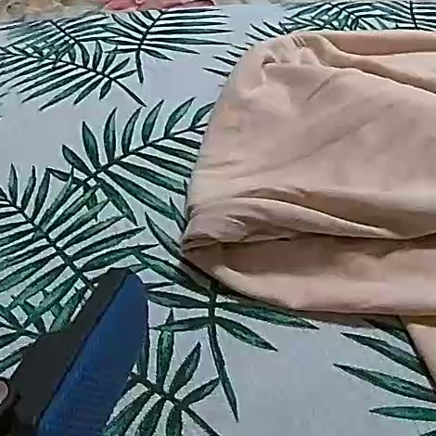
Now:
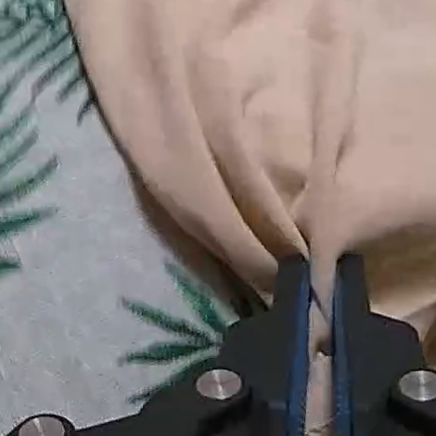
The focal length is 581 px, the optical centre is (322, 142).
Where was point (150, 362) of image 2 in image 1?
out of view
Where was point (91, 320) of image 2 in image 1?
out of view
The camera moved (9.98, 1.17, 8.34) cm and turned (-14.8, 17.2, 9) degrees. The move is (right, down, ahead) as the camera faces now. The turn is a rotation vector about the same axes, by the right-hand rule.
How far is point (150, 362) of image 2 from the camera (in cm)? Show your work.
Match in image 1: out of view, so can't triangulate
Estimated depth ~ 11.9 cm
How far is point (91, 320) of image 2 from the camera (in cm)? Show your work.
Match in image 1: out of view, so can't triangulate
Estimated depth ~ 12.2 cm
